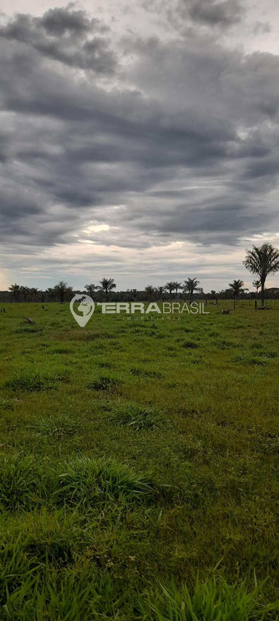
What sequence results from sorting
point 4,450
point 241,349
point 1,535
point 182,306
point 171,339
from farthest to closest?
point 182,306 > point 171,339 > point 241,349 > point 4,450 > point 1,535

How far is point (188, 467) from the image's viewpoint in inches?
187

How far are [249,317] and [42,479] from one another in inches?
1138

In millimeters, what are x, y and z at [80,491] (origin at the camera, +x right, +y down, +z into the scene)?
(-794, 2417, 4105)

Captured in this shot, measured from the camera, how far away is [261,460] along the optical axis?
194 inches

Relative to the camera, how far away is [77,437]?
5.84m

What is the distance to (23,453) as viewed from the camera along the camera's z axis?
516 cm

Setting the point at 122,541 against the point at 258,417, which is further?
the point at 258,417

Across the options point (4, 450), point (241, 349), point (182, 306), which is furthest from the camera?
point (182, 306)

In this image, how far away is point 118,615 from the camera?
262cm

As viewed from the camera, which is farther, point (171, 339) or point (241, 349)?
point (171, 339)

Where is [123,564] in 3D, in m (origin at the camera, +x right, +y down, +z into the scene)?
(-0.16, 2.55, 3.10)

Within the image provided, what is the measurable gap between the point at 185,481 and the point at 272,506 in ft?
3.82

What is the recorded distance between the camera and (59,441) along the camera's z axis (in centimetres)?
573

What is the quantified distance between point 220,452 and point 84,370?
638 centimetres

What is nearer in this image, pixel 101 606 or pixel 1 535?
pixel 101 606

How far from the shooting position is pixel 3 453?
16.4 feet

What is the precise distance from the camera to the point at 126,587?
2.86 m

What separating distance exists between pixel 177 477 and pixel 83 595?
2021mm

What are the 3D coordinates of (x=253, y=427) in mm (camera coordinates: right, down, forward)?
(2240, 2308, 6059)

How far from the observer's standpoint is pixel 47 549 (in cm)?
317

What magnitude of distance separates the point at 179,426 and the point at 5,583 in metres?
4.05

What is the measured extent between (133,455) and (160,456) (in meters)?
0.47
